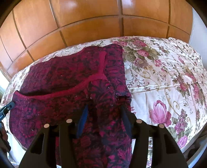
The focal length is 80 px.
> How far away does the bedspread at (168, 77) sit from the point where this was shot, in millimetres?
The distance from the camera to the bedspread at (168, 77) is 199 millimetres.
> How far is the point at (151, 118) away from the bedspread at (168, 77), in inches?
The bedspread at (168, 77) lies at a distance from the point at (151, 118) of about 6.3 inches.
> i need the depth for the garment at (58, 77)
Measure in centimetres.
The garment at (58, 77) lies at roughly 17.7 centimetres from the camera.
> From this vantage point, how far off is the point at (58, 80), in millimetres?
From the lens, the point at (58, 80) is about 174 millimetres away.
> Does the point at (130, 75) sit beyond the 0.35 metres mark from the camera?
no
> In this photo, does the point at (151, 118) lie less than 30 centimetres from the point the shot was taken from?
yes
